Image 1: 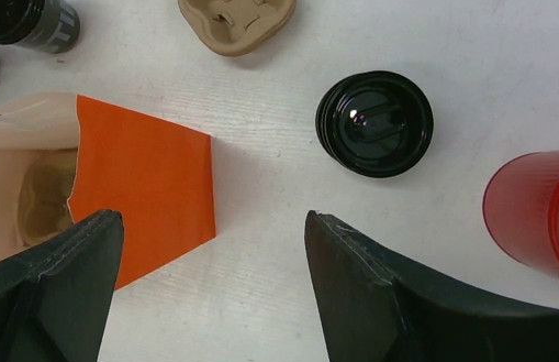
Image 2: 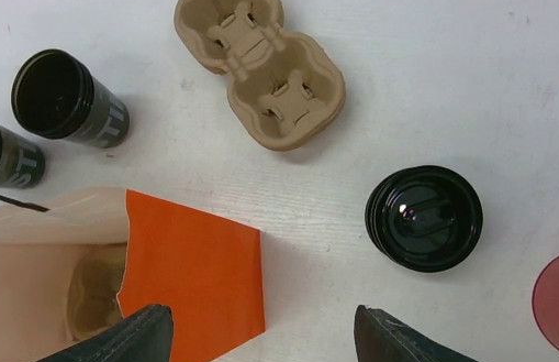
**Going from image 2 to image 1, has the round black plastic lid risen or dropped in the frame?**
risen

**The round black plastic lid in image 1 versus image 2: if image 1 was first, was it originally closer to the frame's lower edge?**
no

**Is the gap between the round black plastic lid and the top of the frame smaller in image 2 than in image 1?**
no

